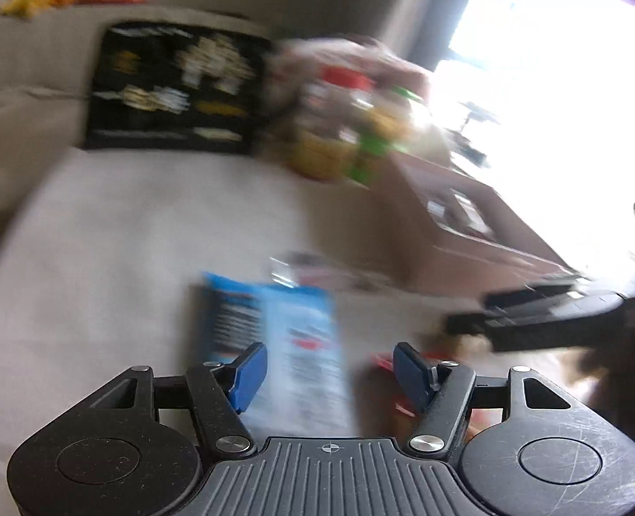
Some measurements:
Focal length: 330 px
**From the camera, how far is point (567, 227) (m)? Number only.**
1.944

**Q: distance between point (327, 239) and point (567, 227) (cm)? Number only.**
248.4

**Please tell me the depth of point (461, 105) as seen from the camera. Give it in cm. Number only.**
217.4

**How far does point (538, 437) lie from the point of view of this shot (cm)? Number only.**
5.2

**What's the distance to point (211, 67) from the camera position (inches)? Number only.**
13.7

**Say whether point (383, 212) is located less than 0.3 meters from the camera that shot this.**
no

